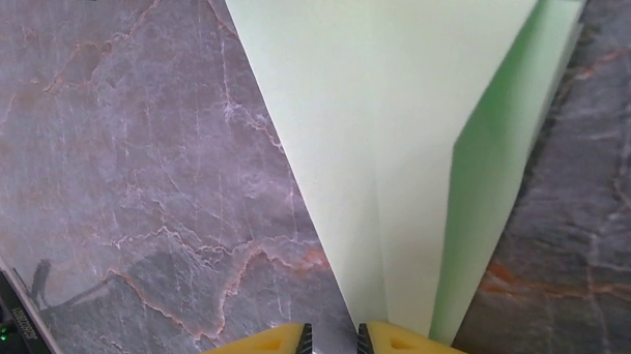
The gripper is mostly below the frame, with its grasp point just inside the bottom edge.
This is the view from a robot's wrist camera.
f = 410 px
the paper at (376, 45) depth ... 3.3 in.
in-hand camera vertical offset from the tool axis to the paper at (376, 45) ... Up 2.5 in.
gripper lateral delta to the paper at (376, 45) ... Right 0.3 in.
